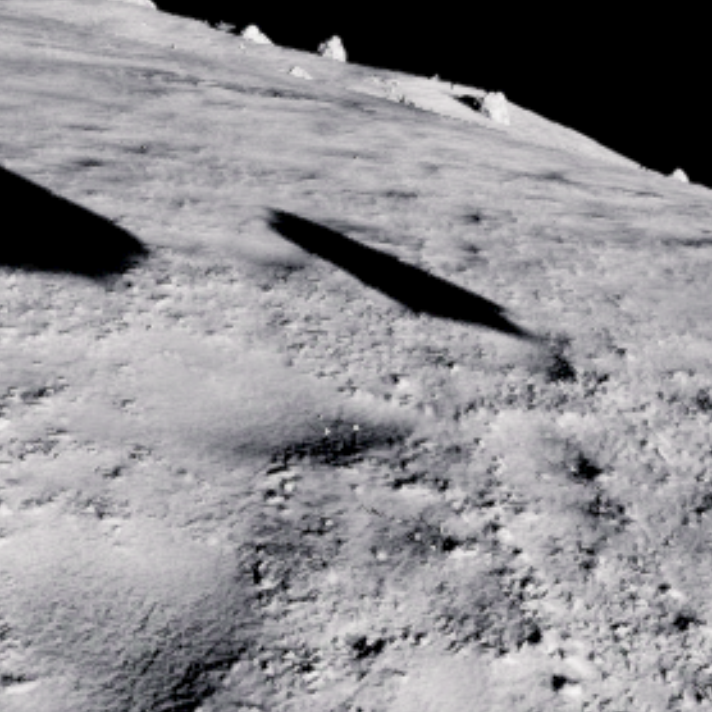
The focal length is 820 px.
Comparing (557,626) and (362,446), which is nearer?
(557,626)

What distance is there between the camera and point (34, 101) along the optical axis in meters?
10.7

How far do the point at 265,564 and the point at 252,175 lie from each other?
22.7ft

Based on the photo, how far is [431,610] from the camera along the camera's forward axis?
342 cm

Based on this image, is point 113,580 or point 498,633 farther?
point 498,633

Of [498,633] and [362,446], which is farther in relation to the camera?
[362,446]

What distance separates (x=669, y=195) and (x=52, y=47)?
42.3 feet

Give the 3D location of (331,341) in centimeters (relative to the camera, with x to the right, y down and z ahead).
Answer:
(-18, -14, 546)

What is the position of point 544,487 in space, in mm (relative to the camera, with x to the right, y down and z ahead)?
(909, 593, 4511)

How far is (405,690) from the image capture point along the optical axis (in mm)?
3034

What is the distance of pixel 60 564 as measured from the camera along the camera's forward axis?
303 centimetres

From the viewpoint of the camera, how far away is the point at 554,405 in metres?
5.49

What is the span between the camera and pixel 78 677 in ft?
8.72

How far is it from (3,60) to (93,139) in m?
5.79

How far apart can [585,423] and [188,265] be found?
2.89m

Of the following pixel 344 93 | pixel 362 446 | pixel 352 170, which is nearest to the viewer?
pixel 362 446

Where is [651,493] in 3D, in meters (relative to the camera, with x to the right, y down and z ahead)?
(1.51, 0.64, 4.78)

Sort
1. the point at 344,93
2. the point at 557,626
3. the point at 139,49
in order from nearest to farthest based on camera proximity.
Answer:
the point at 557,626 < the point at 139,49 < the point at 344,93

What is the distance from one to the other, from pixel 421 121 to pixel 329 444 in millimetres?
15711

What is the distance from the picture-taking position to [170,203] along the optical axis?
7.46 metres

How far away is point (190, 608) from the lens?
3047 millimetres

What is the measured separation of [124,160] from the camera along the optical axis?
8.78 meters

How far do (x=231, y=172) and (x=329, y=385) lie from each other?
207 inches
